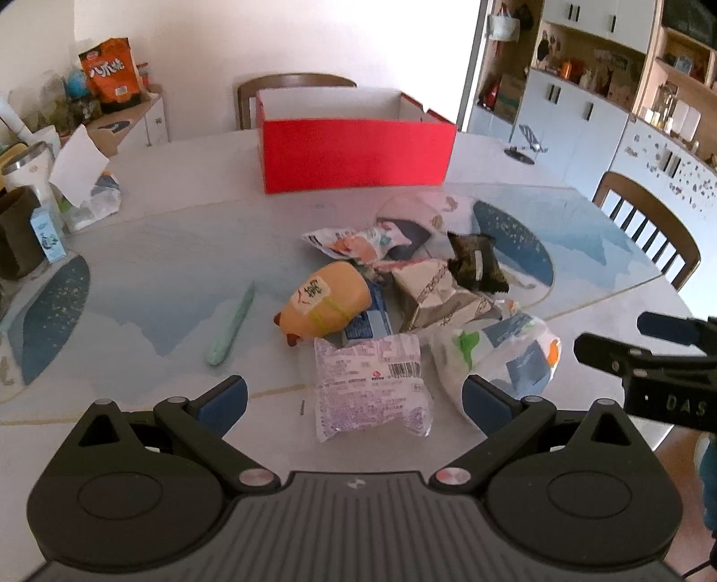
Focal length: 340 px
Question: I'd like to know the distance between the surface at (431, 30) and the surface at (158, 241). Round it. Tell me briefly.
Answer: 54 inches or so.

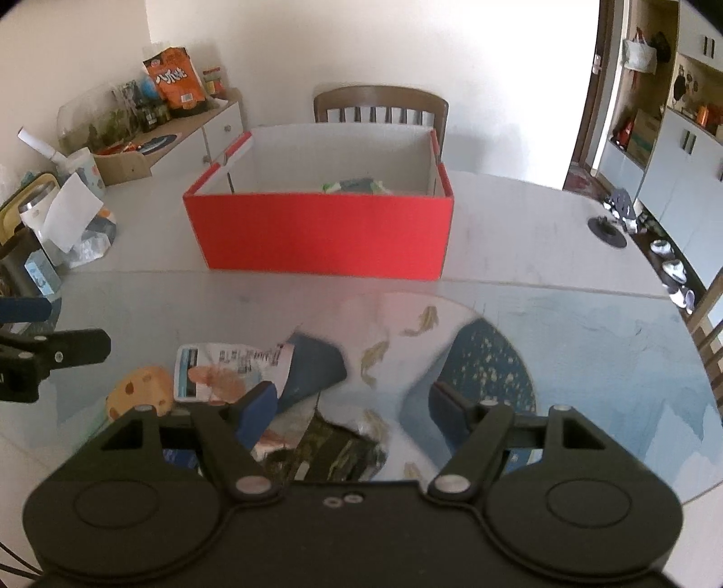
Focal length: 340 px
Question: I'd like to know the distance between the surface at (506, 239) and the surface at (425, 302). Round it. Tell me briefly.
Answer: 7 inches or so.

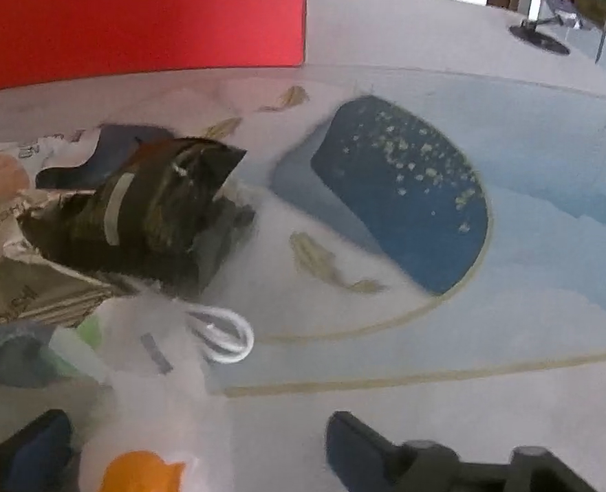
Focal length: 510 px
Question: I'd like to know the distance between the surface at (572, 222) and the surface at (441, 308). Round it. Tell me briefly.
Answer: 5 inches or so.

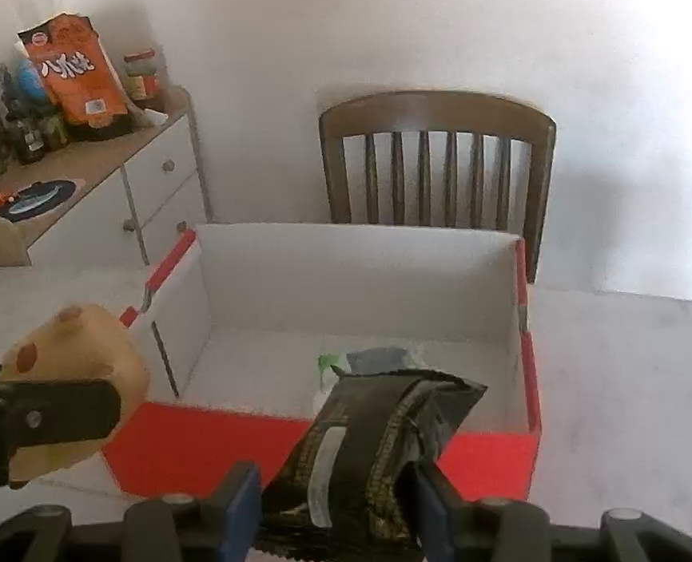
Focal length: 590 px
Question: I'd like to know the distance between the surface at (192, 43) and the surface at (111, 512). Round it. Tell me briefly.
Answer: 40 inches or so.

